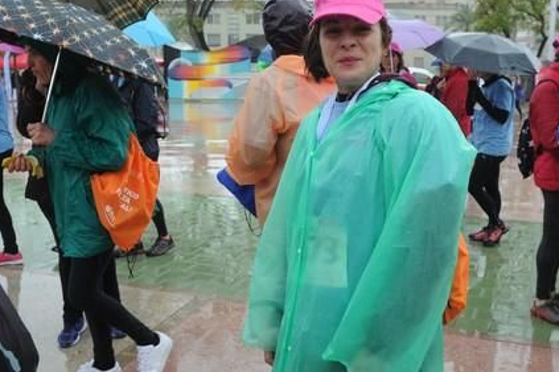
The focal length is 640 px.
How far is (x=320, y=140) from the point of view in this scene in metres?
1.87

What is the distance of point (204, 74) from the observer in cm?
2773

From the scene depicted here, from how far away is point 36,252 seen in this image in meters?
5.98

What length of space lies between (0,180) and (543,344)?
14.2 ft

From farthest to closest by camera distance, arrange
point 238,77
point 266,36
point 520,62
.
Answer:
point 238,77 > point 520,62 > point 266,36

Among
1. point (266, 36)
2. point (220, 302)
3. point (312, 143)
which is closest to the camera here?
point (312, 143)

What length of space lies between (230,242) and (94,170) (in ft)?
9.81

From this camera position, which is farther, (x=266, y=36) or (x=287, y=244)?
(x=266, y=36)

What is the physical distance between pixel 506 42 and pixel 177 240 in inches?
148

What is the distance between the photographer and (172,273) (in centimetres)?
527

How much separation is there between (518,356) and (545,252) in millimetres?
835

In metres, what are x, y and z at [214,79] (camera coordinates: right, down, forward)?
(-2.71, -4.52, 27.76)

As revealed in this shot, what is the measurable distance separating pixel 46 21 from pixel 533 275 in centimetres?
404

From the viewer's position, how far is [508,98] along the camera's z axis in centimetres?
607

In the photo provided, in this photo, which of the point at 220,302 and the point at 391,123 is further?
the point at 220,302

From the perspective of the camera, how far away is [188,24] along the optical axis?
3159 centimetres

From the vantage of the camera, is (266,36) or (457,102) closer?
(266,36)

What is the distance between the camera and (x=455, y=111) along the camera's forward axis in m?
6.23

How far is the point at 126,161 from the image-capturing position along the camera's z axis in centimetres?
328

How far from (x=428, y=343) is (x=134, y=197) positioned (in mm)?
2022

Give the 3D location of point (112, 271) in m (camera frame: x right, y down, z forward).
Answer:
(-0.96, 0.50, 3.85)

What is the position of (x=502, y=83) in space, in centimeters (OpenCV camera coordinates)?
(219, -101, 610)

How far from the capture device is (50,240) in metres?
6.33
